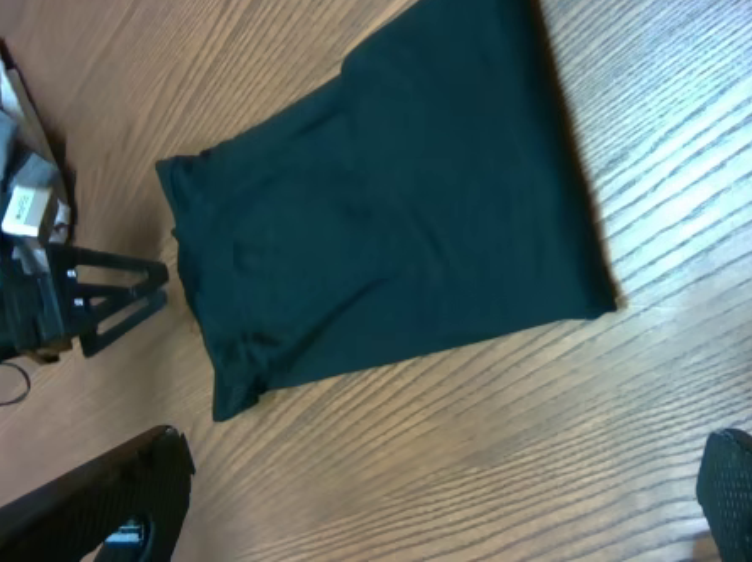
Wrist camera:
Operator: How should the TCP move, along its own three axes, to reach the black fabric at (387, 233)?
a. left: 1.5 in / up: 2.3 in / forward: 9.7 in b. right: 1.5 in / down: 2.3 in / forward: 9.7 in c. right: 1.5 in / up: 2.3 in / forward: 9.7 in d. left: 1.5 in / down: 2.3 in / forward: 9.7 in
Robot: d.
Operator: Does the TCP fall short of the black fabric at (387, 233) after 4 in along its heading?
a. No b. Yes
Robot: b.
